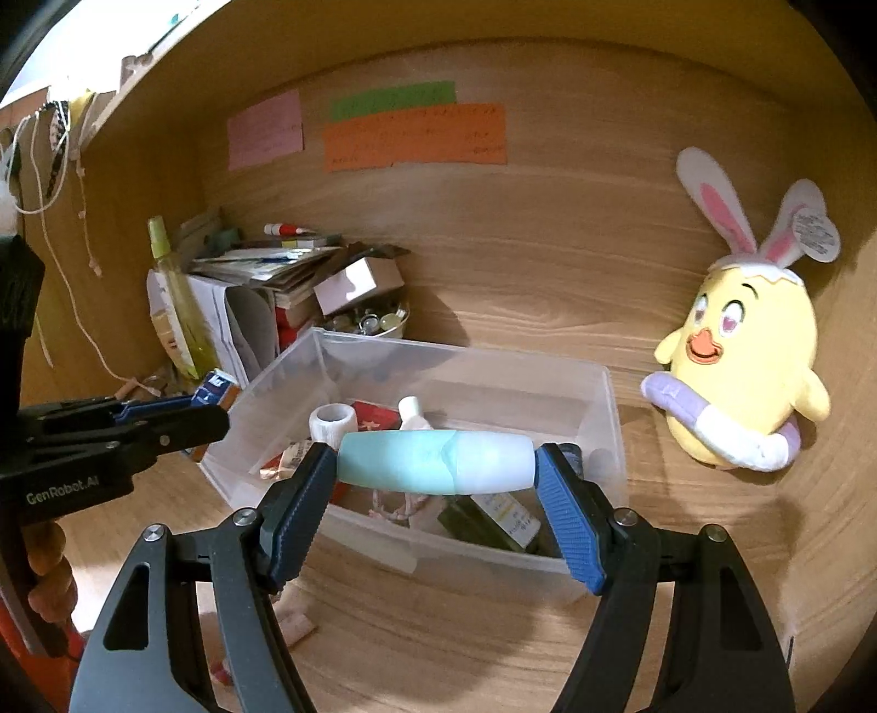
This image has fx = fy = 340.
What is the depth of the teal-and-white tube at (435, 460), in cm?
12.0
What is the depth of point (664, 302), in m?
0.292
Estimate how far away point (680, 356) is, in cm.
23.6
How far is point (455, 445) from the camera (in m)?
0.114
